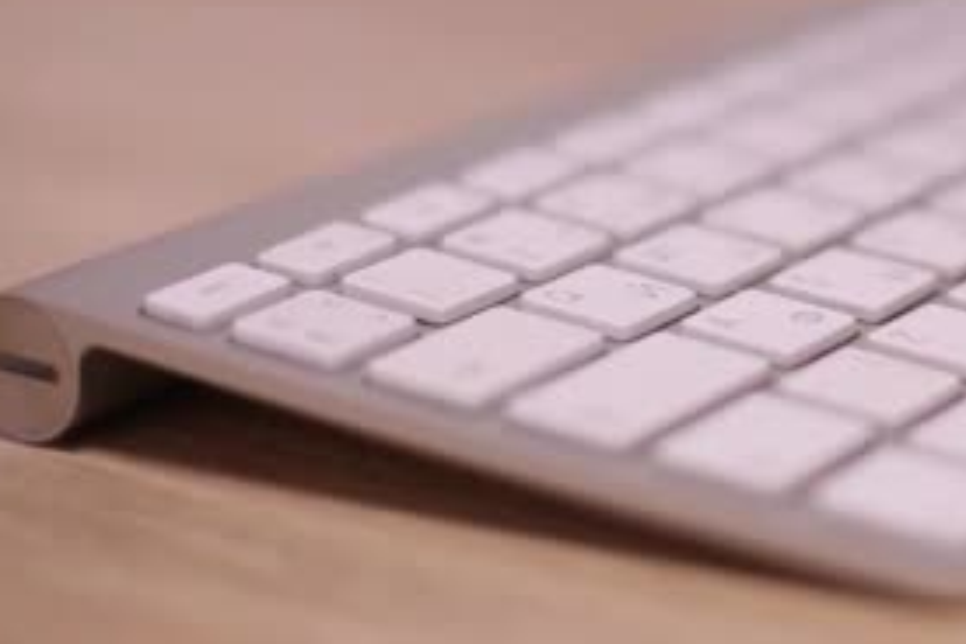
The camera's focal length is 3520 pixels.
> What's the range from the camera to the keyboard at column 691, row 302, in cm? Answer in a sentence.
The estimated depth of the keyboard at column 691, row 302 from the camera is 42.9cm.
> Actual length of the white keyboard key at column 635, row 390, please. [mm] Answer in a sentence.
The object referred to as the white keyboard key at column 635, row 390 is roughly 28mm long.
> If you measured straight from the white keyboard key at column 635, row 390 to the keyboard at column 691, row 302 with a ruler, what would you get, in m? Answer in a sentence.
The straight-line distance between the white keyboard key at column 635, row 390 and the keyboard at column 691, row 302 is 0.032m.
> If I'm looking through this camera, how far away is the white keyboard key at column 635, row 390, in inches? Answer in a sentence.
Relative to the camera, the white keyboard key at column 635, row 390 sits at a depth of 15.7in.
